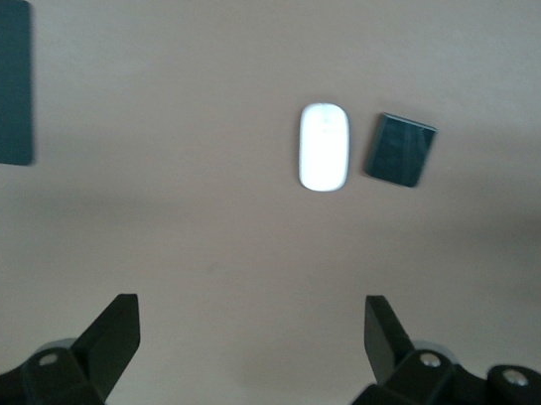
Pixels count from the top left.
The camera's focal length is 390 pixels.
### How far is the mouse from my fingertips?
Roughly 0.344 m.

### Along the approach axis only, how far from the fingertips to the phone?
Roughly 0.339 m.

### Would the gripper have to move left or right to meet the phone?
Right.

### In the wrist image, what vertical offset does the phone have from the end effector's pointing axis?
0.059 m up.

